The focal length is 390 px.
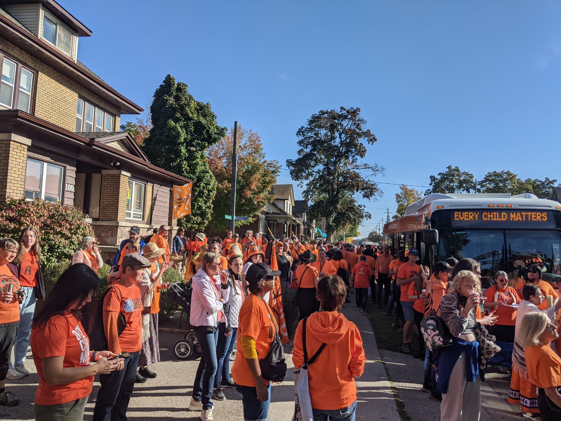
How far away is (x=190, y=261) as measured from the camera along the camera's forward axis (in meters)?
12.5

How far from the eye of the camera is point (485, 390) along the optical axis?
591 cm

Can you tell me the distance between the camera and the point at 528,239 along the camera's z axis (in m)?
7.61

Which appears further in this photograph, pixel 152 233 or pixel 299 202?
pixel 299 202

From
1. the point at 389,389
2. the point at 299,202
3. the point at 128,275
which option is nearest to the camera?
the point at 128,275

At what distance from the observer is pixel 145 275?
493 centimetres

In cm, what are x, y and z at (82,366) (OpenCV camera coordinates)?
(-130, 103, 259)

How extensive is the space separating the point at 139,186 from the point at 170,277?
9.19 meters

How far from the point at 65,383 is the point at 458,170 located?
57.7 meters

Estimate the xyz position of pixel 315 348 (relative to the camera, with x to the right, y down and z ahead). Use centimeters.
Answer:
(26, 103, 293)

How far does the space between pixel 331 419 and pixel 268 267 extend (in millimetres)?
1339

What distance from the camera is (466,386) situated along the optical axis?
3590mm

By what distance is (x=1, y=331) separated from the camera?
4.48 m

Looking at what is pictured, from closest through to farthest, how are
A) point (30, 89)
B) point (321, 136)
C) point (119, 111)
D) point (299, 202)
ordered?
1. point (30, 89)
2. point (119, 111)
3. point (321, 136)
4. point (299, 202)

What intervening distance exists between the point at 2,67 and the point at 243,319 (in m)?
13.4

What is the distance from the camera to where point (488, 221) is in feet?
25.7

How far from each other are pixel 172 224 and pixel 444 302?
18.3 m

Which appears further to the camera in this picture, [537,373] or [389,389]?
[389,389]

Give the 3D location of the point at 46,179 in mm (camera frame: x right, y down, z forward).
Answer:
(-7356, -986, 12344)

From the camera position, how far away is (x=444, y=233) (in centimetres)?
806

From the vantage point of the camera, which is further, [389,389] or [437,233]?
[437,233]

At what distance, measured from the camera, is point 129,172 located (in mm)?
15531

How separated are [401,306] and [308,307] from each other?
207 centimetres
